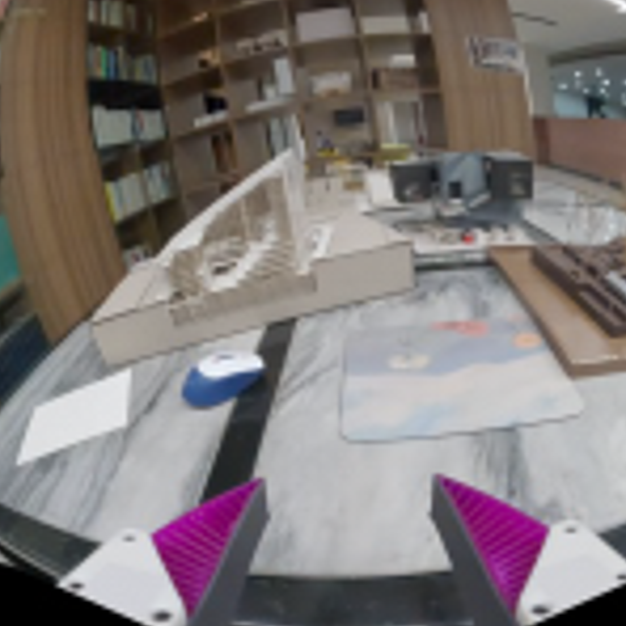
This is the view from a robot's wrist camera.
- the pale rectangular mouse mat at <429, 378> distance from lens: 39 cm
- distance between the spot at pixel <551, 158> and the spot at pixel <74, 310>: 733 cm
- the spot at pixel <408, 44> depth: 241 cm
